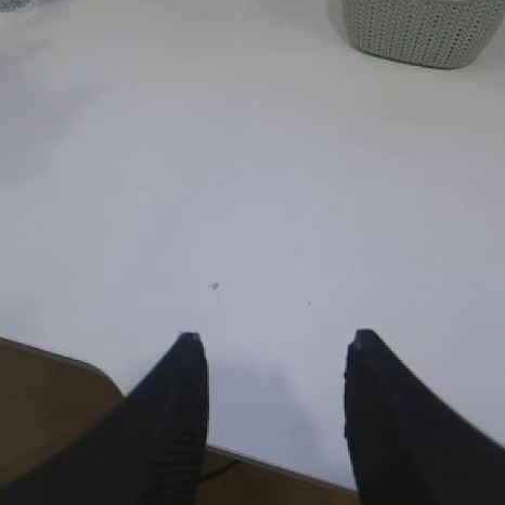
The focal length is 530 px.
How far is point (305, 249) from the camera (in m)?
0.378
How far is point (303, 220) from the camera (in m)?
0.391
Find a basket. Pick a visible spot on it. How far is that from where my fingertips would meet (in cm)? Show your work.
Where the fingertips would meet: at (274, 346), depth ~ 12.1 cm
Basket: at (425, 30), depth ~ 44.9 cm
Forward = object depth - fingertip depth = 44.9 - 12.1 = 32.8 cm
Right of the fingertips ~ 12.3 cm
Down from the fingertips ~ -19.7 cm
Total distance = sqrt(forward**2 + right**2 + down**2) = sqrt(32.8**2 + 12.3**2 + (-19.7)**2) = 40.2 cm
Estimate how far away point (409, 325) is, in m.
0.347
